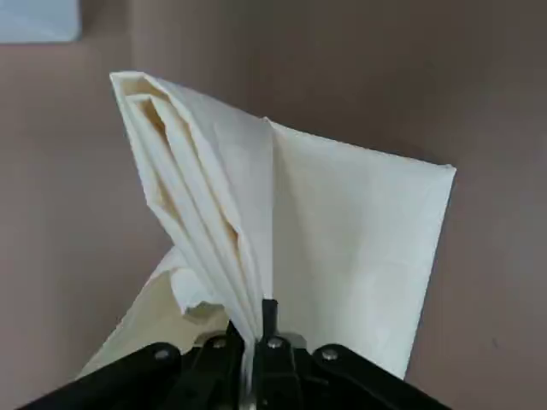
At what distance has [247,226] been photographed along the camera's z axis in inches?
4.75

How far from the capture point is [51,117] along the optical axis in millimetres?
293

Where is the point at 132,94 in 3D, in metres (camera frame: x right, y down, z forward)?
(-0.068, -0.055, 0.157)

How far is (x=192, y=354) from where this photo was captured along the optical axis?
4.17 inches

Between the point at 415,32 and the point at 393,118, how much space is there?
6.9 centimetres

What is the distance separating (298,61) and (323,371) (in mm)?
245

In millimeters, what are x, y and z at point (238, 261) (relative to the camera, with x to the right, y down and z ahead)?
(-13, 18, 117)

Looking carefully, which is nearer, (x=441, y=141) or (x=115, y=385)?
(x=115, y=385)

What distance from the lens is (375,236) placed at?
0.719 ft

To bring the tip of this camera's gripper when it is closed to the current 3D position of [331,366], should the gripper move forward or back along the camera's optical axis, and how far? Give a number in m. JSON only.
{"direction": "back", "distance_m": 0.058}

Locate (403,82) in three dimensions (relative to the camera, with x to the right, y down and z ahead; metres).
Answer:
(0.106, -0.105, 0.272)

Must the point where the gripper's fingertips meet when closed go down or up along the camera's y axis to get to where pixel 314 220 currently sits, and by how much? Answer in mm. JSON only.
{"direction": "up", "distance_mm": 44}

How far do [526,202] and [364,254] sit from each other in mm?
177

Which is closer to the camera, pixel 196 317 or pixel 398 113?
pixel 196 317

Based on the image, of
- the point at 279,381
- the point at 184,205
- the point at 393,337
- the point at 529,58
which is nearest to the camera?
the point at 279,381

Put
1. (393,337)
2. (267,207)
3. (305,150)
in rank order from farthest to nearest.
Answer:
(393,337) → (305,150) → (267,207)

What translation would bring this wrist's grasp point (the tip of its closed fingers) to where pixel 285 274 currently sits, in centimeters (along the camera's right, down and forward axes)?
(1.4, -1.4, 2.9)

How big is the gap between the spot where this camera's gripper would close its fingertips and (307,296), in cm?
4.4

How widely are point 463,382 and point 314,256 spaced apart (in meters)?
0.244

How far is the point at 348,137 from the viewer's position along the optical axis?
283 millimetres

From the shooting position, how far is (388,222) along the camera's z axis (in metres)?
0.222

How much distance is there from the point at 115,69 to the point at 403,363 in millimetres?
331

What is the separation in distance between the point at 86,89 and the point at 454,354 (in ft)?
1.367

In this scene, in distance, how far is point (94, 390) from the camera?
8.8cm

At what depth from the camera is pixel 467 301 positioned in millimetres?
305

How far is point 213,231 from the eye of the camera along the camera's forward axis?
4.64 inches

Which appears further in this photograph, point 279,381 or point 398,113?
point 398,113
